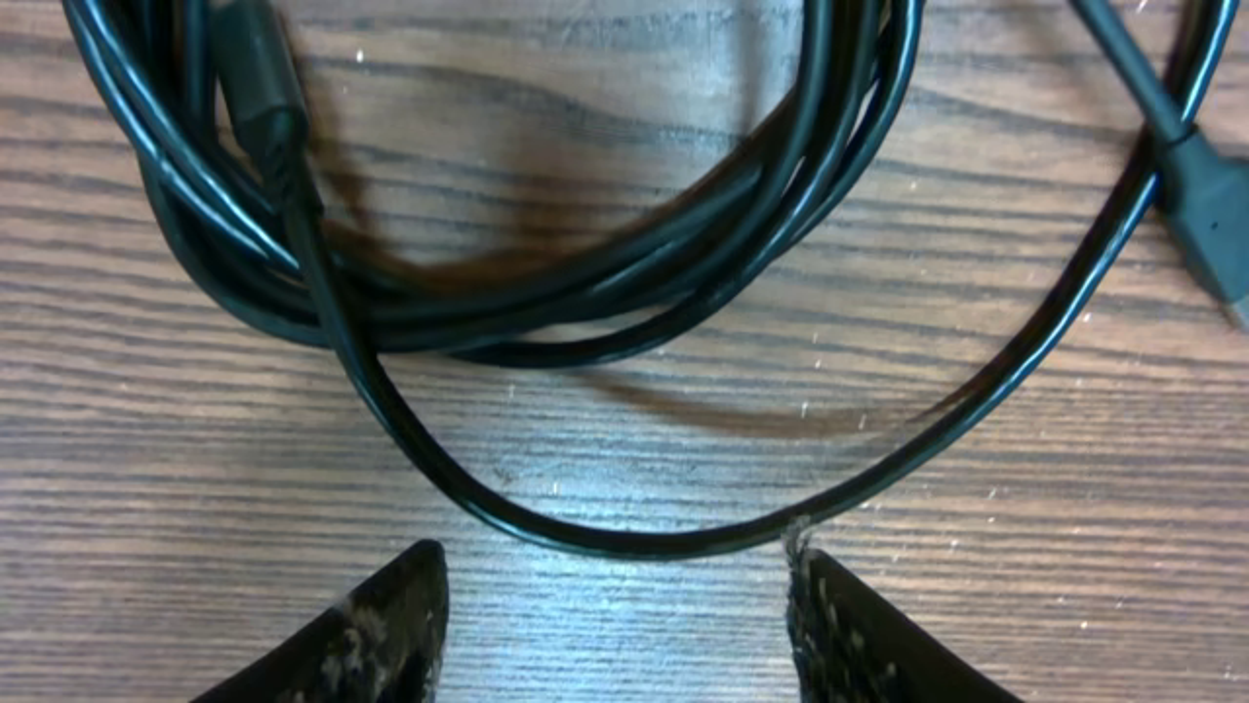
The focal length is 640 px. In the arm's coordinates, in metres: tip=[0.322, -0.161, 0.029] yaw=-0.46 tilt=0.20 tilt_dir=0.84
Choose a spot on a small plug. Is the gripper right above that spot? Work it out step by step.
Small plug: at (1203, 204)
Where the gripper would land: (611, 468)
Error right in the picture: about 0.106 m
Error up in the picture: about 0.056 m
Picture right, in the arm's axes = (cos(yaw), sin(yaw)) = (cos(-0.46), sin(-0.46)) = (0.896, -0.444)
Picture up, in the arm's axes = (-sin(yaw), cos(yaw)) = (0.444, 0.896)
Move = error right * picture right + error up * picture up = 0.106 * (0.896, -0.444) + 0.056 * (0.444, 0.896) = (0.120, 0.003) m
New position = tip + move = (0.322, -0.161) + (0.120, 0.003) = (0.442, -0.158) m
Length of the move = sqrt(0.120^2 + 0.003^2) = 0.120 m
Lined up (within 0.02 m)? 0.120 >= 0.02, so no
